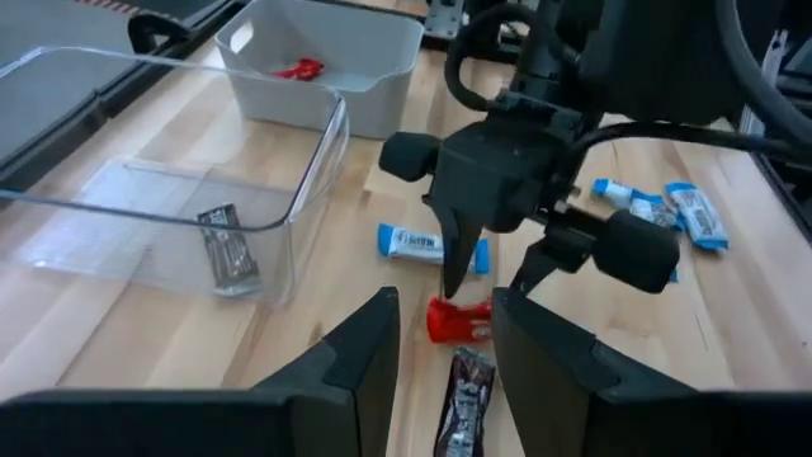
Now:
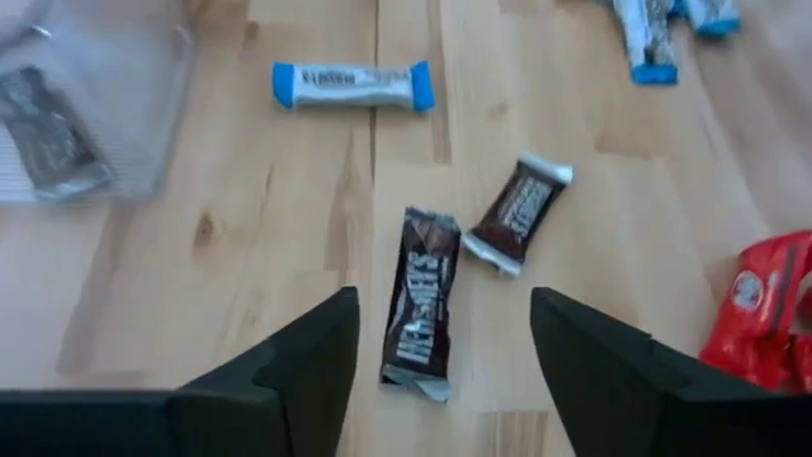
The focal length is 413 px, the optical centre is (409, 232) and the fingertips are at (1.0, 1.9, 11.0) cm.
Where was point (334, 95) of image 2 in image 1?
[418, 253]
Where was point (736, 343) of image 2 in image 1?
out of view
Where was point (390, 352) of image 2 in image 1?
[440, 454]
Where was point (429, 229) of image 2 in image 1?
[473, 363]
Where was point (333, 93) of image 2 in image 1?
[418, 251]
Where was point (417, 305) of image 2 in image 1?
[462, 419]
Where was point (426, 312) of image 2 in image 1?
[468, 426]
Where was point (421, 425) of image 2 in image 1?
out of view
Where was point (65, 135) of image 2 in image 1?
[241, 255]
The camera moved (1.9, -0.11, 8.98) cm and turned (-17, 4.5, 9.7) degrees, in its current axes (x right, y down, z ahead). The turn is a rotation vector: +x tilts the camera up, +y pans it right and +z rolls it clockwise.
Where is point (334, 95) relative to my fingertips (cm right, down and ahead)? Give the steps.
Same point in image 1: (418, 253)
Lens distortion: small
Corrected for the turn = (418, 253) rotated by (17, -4.5, -9.7) degrees = (378, 130)
Parallax in x = 378 - 334 = 44 px
Pixels from centre = 378 - 409 = -31 px
Depth = (focal length · move right - pixels from centre · move ahead) / parallax = (413 · 1.9 - (-31) · 8.98) / 44 = (784.7 - (-278.38)) / 44 = 1063.08 / 44 = 24.2 cm
Right of the camera = (x - centre x) · depth / focal length = (334 - 409) · 24.2 / 413 = -4.4 cm
Down from the camera = (y - centre y) · depth / focal length = (95 - 232) · 24.2 / 413 = -8.0 cm
From the fingertips = (right, down, depth) - fingertips = (-4.4, -8.0, 24.2) - (1.0, 1.9, 11.0) = (-5.4, -9.9, 13.2) cm
Between the fingers? no
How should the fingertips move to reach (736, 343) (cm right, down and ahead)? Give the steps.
Same point in image 1: out of view, so can't triangulate
Depth ≈ 18.2 cm
Right of the camera ≈ 14.6 cm
Down from the camera ≈ 5.0 cm
From the fingertips = (right, down, depth) - fingertips = (14.6, 5.0, 18.2) - (1.0, 1.9, 11.0) = (13.6, 3.1, 7.2) cm
Between the fingers? no
